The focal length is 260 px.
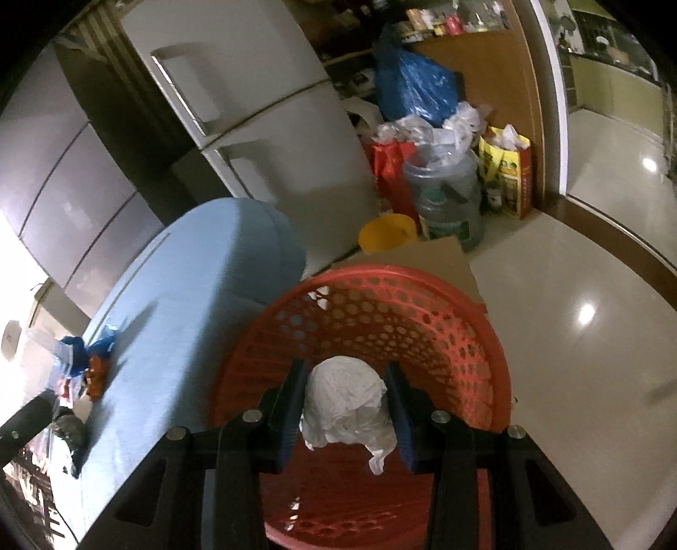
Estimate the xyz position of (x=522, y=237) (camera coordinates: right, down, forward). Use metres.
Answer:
(0.702, -0.231, 0.815)

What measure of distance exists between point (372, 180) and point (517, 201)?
602mm

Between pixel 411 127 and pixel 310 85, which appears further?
pixel 411 127

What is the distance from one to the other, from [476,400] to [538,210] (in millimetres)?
1136

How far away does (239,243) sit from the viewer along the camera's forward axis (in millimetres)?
283

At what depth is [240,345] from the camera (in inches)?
9.11

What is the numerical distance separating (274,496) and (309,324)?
175 mm

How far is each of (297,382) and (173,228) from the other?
2.206 ft

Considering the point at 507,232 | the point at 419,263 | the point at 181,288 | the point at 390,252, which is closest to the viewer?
the point at 181,288

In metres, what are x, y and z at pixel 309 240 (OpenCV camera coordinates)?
(-0.130, -0.223, 1.000)

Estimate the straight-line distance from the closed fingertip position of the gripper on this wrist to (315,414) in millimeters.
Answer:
42

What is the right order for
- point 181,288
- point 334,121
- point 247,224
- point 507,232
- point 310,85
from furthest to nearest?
point 507,232 > point 334,121 > point 310,85 > point 247,224 > point 181,288

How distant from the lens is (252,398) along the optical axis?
22.2 cm

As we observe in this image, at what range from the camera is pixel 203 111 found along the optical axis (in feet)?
1.84

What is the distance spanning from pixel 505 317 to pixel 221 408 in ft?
2.54

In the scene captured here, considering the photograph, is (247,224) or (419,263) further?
(419,263)

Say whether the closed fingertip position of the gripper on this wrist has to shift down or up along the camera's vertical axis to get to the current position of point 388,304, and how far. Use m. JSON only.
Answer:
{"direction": "up", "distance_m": 0.030}

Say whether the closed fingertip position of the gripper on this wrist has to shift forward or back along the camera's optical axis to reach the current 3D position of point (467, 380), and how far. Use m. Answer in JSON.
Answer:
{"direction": "forward", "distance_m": 0.049}

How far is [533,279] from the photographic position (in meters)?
0.70

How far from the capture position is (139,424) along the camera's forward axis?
16.0 cm

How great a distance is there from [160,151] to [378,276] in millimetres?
1521

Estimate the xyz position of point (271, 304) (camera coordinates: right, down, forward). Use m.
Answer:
(-0.070, 0.007, 0.253)

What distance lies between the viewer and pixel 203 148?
64.6 cm

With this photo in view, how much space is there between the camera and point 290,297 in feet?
0.83

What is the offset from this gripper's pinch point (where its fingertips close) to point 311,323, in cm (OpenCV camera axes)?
(-3.4, -0.9, 14.2)

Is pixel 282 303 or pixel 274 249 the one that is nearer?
pixel 282 303

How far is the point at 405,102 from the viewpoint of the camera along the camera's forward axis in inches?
34.24
